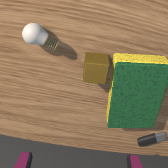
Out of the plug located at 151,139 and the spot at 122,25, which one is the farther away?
Checking the plug located at 151,139 against the spot at 122,25, the farther from the camera turns out to be the plug located at 151,139.

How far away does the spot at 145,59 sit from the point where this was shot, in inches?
The distance from the camera to the spot at 145,59 comes out to 9 in.

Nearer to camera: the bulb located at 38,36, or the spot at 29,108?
The bulb located at 38,36 and the spot at 29,108 differ in depth, and the closer of them is the bulb located at 38,36.

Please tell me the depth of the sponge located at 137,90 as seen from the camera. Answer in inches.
The sponge located at 137,90 appears at a camera distance of 9 in.

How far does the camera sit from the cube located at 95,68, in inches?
The cube located at 95,68 has a depth from the camera of 9 in.

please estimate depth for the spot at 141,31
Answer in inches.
The spot at 141,31 appears at a camera distance of 9 in.

